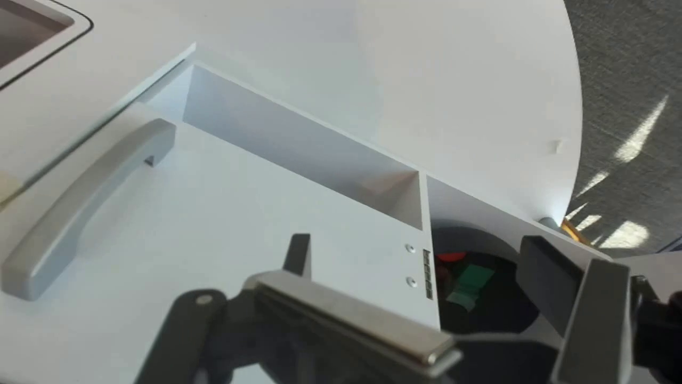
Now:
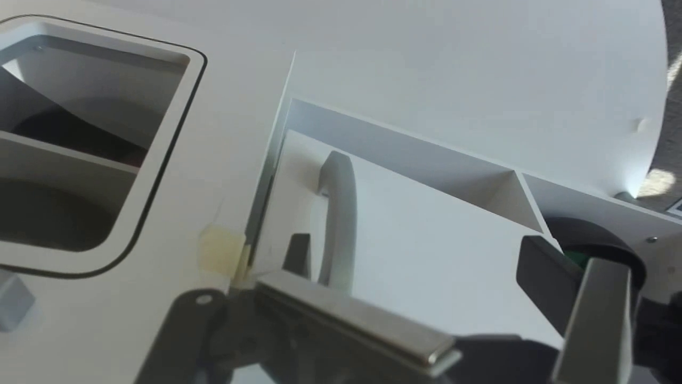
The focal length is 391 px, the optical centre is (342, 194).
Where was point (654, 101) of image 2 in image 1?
[570, 123]
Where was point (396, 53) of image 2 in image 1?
[313, 41]
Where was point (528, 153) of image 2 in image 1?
[448, 163]
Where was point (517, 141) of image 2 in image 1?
[436, 149]
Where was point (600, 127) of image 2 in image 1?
[518, 143]
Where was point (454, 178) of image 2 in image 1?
[358, 172]
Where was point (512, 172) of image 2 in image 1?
[416, 172]
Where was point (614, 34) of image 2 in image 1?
[526, 47]
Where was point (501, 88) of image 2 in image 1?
[418, 90]
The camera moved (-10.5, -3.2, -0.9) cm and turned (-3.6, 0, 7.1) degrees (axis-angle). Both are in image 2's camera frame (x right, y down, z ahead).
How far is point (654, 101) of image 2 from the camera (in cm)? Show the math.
Match in image 1: (570, 123)
Lens distortion: small
Without the rotation = (570, 123) rotated by (3.6, 0, -7.1) degrees = (561, 69)
Shift in x = 561 - 654 = -93 px
Pixels from centre = 561 - 342 = 219 px
Depth = (focal length * move right - pixels from centre * move ahead) / shift = (391 * (-10.5) - 219 * (-0.9)) / (-93) = (-4105.5 - (-197.1)) / (-93) = -3908.4 / (-93) = 42.0 cm
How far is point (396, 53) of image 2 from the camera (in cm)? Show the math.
Match in image 1: (313, 41)
Lens distortion: small
Without the rotation = (313, 41) rotated by (3.6, 0, -7.1) degrees = (291, 17)
Shift in x = 291 - 396 = -105 px
Pixels from centre = 291 - 342 = -51 px
Depth = (focal length * move right - pixels from centre * move ahead) / shift = (391 * (-10.5) - (-51) * (-0.9)) / (-105) = (-4105.5 - 45.9) / (-105) = -4151.4 / (-105) = 39.5 cm
